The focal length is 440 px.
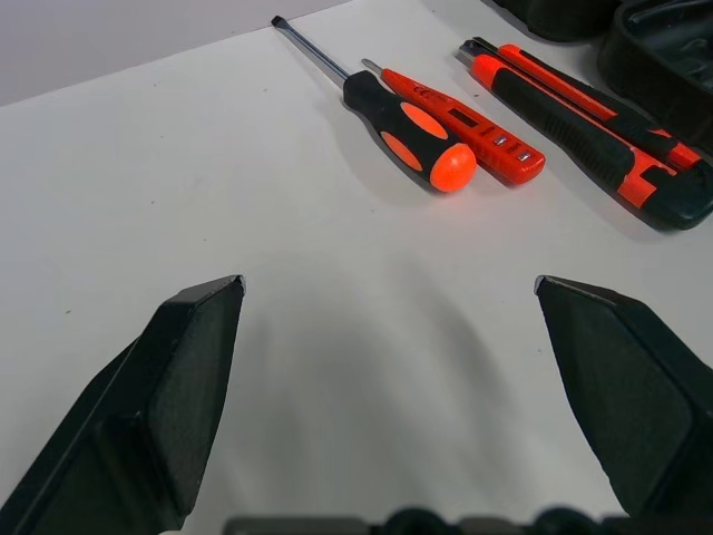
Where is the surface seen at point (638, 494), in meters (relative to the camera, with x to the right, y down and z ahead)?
(0.045, 0.036, 0.069)

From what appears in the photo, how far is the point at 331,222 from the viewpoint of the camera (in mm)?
181

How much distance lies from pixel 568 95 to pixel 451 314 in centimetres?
13.3

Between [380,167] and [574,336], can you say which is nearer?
[574,336]

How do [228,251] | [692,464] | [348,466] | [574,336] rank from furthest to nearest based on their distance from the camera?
[228,251]
[348,466]
[574,336]
[692,464]

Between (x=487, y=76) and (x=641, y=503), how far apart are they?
0.212 metres

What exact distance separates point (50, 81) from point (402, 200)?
202 mm

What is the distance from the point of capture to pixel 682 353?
2.61 inches

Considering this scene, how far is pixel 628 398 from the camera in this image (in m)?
0.071

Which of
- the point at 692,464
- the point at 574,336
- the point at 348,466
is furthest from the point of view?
the point at 348,466

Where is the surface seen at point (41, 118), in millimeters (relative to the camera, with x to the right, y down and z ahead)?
(-156, -75, 218)

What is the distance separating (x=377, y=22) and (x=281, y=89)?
0.079 m

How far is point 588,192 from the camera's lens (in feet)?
0.609

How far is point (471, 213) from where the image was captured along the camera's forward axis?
7.16 inches

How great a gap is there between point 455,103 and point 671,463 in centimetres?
18.3

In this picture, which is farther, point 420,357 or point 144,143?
point 144,143

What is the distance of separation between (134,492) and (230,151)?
167mm

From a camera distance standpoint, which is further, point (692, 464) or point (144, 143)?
point (144, 143)

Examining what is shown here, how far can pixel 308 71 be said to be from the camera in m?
0.234

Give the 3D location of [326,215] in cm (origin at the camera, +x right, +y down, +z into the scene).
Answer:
(-1.2, -2.2, 18.3)

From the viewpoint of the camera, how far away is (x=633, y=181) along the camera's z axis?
182 millimetres

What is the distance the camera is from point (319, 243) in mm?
175

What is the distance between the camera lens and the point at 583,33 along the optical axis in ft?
0.813
